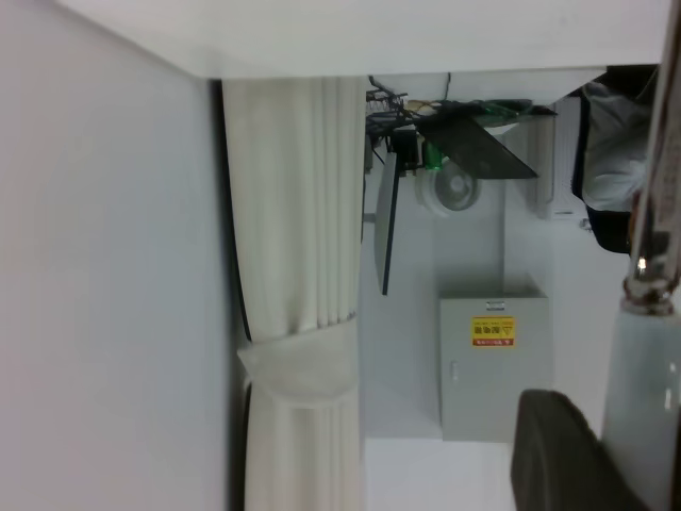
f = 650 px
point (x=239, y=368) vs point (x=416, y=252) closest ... point (x=239, y=368)
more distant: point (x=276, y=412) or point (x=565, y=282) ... point (x=565, y=282)
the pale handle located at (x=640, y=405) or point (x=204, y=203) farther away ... point (x=204, y=203)
